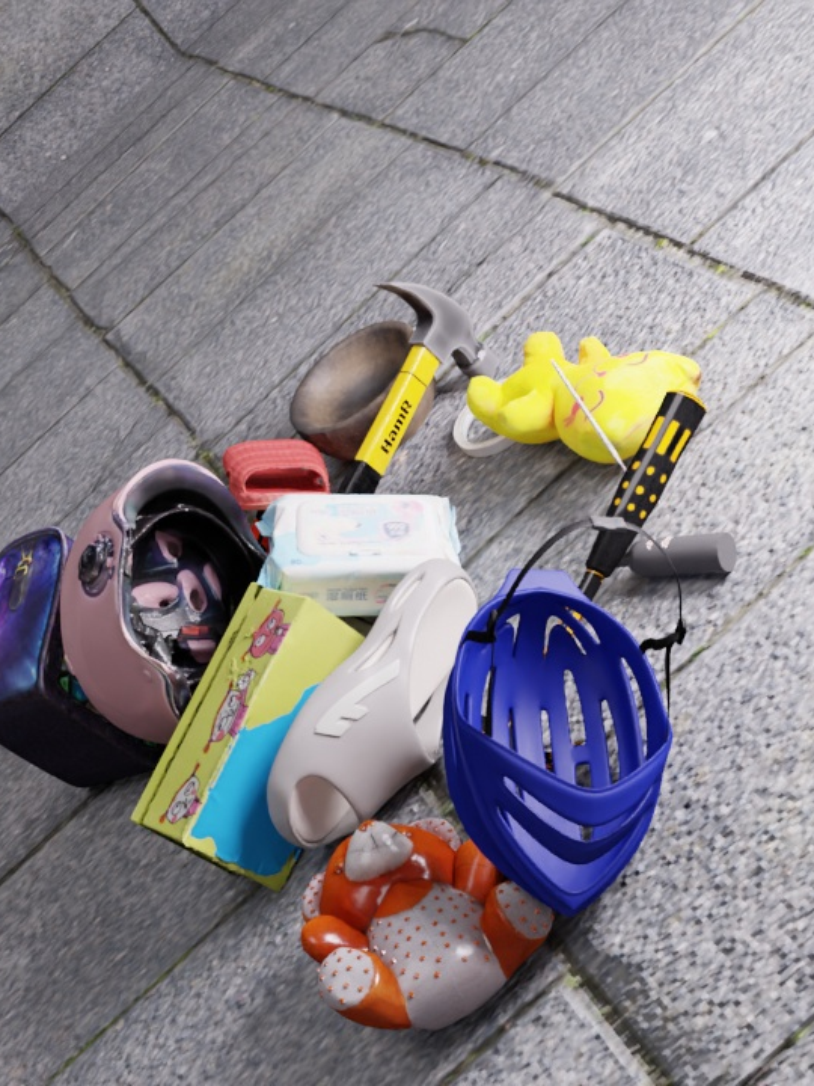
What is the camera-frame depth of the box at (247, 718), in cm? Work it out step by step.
Edge pixels: (323, 607), (201, 856)
True size across the view: about 22.6 cm
Size in the image = sqrt((323 - 201)^2 + (856 - 607)^2) = 277 px
Focal length: about 1380 px
Depth = focal length * true size / size in the image = 1380 * 22.6 / 277 = 112.6 cm
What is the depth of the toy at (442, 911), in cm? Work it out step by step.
Edge pixels: (475, 844), (329, 1008)
True size across the view: about 15.1 cm
Size in the image = sqrt((475 - 329)^2 + (1008 - 844)^2) = 220 px
Depth = focal length * true size / size in the image = 1380 * 15.1 / 220 = 94.7 cm
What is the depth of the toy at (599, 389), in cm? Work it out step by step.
Edge pixels: (466, 410), (699, 369)
True size across the view: about 20.8 cm
Size in the image = sqrt((699 - 466)^2 + (410 - 369)^2) = 237 px
Depth = focal length * true size / size in the image = 1380 * 20.8 / 237 = 121.1 cm
